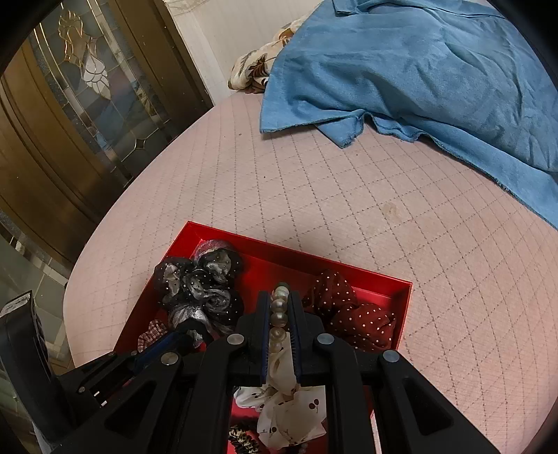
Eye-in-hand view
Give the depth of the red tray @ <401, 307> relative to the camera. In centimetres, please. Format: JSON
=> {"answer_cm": 13.9}
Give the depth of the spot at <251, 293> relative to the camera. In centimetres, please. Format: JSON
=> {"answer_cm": 20.2}
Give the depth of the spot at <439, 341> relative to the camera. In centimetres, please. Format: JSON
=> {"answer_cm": 13.2}
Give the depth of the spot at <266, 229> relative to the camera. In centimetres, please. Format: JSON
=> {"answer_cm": 24.6}
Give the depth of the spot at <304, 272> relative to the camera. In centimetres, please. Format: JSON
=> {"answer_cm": 19.9}
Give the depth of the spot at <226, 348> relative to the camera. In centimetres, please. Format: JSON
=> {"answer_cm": 7.2}
